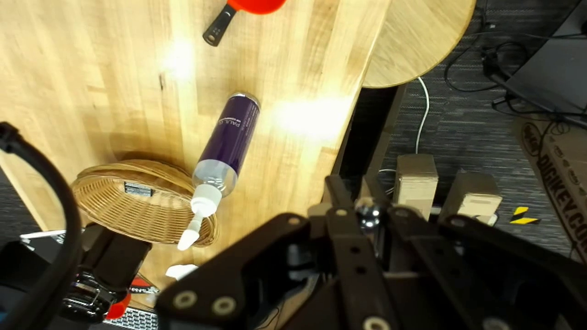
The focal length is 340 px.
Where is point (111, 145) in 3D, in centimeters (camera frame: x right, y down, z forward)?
(-30.2, -3.4, 55.7)

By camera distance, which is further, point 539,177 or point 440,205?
point 440,205

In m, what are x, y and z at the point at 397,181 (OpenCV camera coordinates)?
(0.471, 0.072, 1.525)

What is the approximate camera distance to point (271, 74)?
0.43 metres

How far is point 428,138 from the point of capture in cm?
162.4

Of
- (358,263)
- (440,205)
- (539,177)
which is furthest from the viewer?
(440,205)

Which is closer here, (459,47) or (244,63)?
(244,63)

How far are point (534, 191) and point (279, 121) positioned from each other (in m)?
1.85

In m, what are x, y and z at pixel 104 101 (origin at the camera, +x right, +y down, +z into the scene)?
(-0.277, -0.093, 0.493)

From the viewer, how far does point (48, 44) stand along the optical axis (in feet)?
1.43

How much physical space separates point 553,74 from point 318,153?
1131mm

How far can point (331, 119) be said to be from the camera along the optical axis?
0.47 meters

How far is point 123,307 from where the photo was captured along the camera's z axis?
3.077 feet

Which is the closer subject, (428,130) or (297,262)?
(297,262)

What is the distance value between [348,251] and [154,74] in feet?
1.42

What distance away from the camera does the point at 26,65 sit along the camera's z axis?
1.514ft

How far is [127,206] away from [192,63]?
1.033 ft

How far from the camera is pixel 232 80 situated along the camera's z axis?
443 mm

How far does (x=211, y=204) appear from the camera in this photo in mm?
334

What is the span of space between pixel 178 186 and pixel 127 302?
0.65m

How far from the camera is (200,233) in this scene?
60.7 cm

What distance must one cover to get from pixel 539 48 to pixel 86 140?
1.35 meters

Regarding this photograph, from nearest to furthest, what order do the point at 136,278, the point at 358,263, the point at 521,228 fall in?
the point at 358,263 → the point at 136,278 → the point at 521,228
